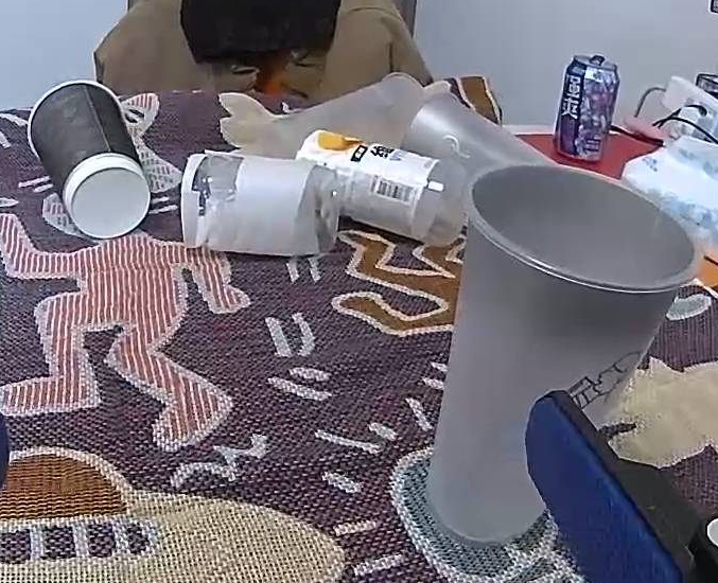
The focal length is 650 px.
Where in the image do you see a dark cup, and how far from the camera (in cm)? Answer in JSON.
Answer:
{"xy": [90, 160], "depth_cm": 41.8}

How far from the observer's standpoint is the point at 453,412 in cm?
24.6

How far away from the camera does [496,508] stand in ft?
0.831

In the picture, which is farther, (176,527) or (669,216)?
(176,527)

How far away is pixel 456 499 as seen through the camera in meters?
0.262

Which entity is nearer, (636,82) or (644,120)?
(644,120)

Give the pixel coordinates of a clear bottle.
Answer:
[260,202]

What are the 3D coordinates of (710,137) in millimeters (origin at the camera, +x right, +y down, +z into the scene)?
(470, -186, 756)

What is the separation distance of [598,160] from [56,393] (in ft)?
2.072

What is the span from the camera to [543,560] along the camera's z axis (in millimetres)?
270

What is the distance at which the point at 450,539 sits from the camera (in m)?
0.276

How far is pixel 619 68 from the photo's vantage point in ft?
4.078

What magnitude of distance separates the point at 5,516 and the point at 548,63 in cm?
150.2

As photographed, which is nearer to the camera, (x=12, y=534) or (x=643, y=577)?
(x=643, y=577)

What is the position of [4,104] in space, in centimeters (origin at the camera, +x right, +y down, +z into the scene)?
(-99.5, -51.9, 159.5)

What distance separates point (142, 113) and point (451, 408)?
475mm

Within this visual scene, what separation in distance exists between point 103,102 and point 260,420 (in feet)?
1.021

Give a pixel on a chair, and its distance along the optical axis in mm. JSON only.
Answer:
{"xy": [265, 17], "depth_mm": 1039}

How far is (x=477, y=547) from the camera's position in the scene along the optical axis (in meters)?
0.273

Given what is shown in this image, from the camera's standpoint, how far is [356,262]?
1.517 ft
